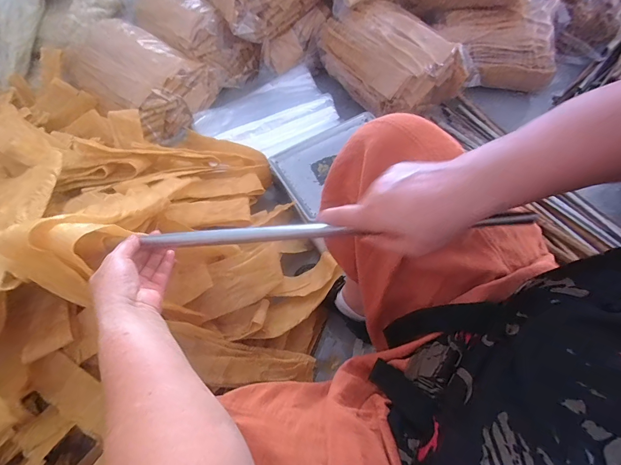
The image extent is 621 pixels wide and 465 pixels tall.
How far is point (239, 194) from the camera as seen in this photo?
0.83 metres

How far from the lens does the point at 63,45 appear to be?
3.474 feet

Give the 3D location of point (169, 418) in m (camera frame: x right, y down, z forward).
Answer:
(-0.101, 0.133, 0.233)

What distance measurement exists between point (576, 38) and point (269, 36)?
105.7 cm

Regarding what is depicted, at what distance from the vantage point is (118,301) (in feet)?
1.02

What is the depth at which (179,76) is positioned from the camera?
3.311 ft

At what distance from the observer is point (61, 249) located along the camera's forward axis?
0.37m

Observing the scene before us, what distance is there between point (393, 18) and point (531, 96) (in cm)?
52.6

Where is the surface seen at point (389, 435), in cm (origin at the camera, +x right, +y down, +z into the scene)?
(8.4, 21.6, 34.7)

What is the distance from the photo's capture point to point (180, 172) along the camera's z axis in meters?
0.82

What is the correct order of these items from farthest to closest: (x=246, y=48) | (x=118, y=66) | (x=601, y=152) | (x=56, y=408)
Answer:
(x=246, y=48) > (x=118, y=66) > (x=56, y=408) > (x=601, y=152)

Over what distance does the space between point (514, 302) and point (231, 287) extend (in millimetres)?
473

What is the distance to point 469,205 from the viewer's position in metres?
0.26

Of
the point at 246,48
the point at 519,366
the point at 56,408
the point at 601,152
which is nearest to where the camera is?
the point at 519,366

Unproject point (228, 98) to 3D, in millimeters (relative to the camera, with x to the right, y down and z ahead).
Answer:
(-299, -488, 1185)

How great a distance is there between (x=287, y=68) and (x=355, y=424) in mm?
1121

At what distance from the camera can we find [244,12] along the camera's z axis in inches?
38.46

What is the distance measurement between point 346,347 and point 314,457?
0.47 m

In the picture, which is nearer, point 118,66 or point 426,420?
point 426,420

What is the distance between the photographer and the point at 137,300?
330mm

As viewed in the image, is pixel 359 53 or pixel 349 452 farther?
pixel 359 53

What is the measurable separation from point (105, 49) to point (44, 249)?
3.143 ft
